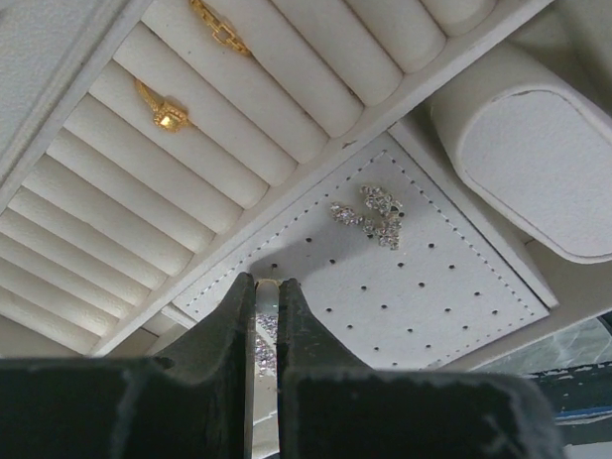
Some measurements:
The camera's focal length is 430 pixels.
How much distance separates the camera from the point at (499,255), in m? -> 0.142 m.
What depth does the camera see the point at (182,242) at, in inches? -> 6.0 in from the camera.
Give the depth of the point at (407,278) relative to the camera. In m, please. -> Around 0.149 m.
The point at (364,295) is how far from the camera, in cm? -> 15.5 cm.
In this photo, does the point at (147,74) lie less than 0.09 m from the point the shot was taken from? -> no
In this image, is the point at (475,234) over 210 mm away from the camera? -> no
